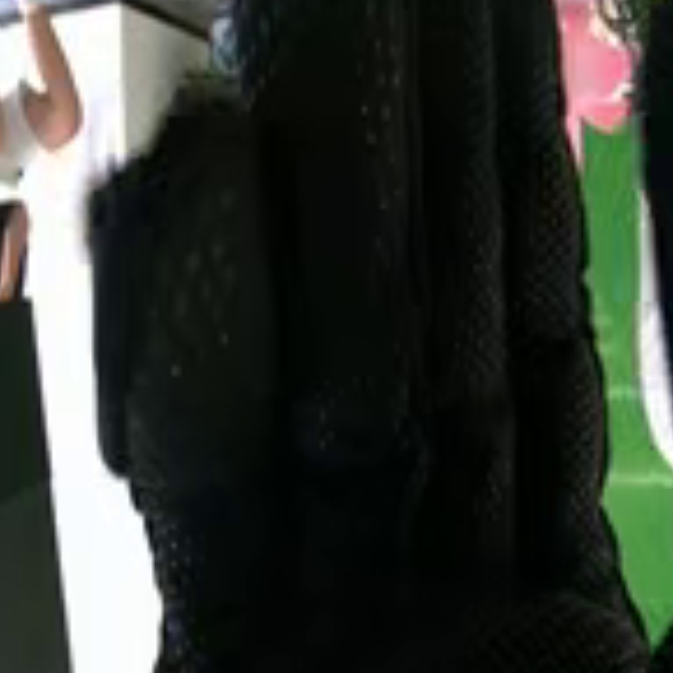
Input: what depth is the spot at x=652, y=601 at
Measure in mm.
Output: About 1005 mm
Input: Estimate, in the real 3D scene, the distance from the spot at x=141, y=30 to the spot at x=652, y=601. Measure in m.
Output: About 2.656 m
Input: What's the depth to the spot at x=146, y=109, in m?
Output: About 2.779 m
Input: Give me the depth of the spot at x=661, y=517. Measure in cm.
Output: About 98.2 cm
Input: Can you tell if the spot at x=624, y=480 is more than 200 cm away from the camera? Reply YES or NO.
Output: NO
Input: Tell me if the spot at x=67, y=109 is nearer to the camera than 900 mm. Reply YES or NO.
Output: NO
